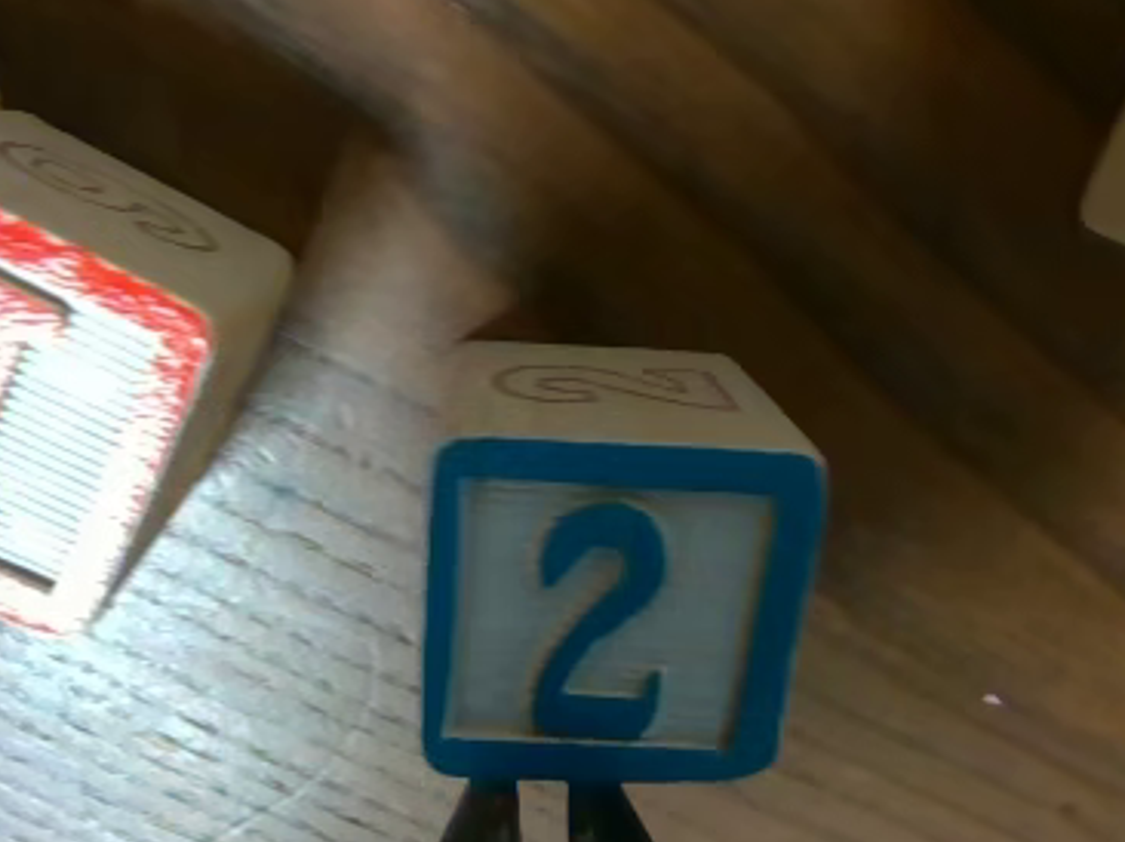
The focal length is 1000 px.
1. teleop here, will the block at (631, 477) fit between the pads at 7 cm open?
yes
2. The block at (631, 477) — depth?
around 2.9 in
